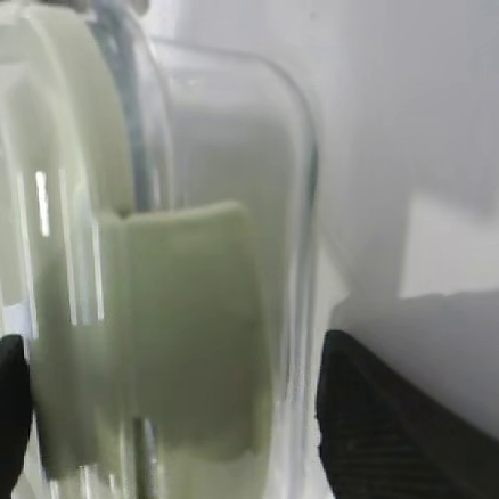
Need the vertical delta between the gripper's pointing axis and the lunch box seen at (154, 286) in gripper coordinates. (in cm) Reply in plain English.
A correction of 3.5 centimetres up.
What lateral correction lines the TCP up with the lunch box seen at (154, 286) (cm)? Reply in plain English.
0.3 centimetres left, approximately.
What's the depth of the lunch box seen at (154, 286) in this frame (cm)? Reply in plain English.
Depth: 8.3 centimetres.
